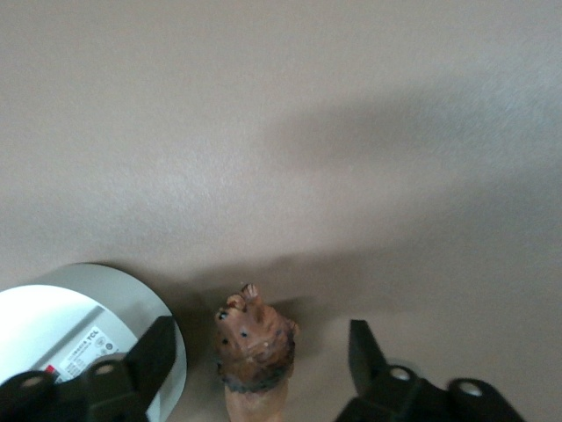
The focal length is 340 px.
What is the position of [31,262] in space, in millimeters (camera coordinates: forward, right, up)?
(201, -151, -28)

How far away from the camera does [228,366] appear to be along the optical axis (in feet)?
0.418

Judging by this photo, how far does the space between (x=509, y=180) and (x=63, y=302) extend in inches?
9.09

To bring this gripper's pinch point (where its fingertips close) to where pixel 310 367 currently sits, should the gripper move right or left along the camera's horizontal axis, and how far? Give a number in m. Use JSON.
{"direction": "right", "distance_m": 0.026}

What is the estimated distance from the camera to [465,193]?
0.578ft

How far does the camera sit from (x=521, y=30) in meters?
0.163

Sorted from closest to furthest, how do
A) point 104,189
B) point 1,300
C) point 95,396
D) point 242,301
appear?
point 95,396 < point 242,301 < point 1,300 < point 104,189

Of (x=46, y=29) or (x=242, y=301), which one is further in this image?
(x=46, y=29)

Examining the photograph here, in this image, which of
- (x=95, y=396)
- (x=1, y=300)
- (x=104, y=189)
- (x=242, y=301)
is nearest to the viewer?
(x=95, y=396)

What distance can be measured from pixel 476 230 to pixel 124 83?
0.667 ft

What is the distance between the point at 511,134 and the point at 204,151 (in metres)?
0.158

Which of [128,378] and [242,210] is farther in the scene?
[242,210]

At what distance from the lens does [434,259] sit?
18.3 cm

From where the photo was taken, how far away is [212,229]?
18.9cm

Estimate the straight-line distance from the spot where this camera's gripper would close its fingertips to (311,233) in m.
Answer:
0.062

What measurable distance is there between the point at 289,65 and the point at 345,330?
14.6cm

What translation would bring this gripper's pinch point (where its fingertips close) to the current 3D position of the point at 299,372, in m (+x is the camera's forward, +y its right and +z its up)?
(0.034, 0.019, -0.030)

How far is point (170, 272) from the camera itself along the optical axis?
0.641 feet

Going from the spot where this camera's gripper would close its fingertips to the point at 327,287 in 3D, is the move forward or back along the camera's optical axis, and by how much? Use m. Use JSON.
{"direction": "forward", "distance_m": 0.025}

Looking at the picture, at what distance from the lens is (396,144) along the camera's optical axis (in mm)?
175

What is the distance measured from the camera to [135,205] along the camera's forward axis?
191mm

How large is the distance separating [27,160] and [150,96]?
82mm

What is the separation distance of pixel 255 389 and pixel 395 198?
114mm

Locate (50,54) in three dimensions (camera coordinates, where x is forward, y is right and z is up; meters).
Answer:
(0.182, -0.126, 0.086)

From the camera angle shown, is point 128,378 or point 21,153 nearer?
point 128,378

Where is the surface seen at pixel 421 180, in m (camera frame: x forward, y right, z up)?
(0.177, 0.072, 0.018)

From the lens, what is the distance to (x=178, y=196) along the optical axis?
188 mm
